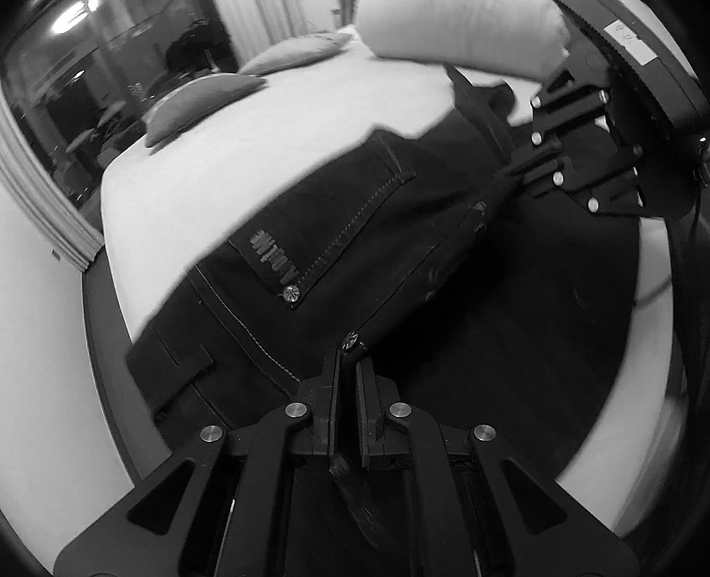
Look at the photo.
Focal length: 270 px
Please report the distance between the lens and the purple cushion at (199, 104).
approximately 62.3 centimeters
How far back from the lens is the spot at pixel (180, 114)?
approximately 59.9 centimeters
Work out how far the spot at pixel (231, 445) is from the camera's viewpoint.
approximately 6.1 centimeters
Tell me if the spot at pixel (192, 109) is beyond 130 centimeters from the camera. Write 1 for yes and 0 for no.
0
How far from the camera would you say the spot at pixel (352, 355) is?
approximately 11.2 centimeters
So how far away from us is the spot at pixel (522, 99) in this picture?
approximately 41.3 centimeters
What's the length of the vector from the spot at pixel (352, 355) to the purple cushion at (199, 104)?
approximately 94.1 centimeters
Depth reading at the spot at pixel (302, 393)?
approximately 8.5 centimeters
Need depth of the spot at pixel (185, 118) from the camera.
approximately 61.1 centimeters
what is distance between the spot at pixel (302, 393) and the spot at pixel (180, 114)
approximately 94.2 centimeters
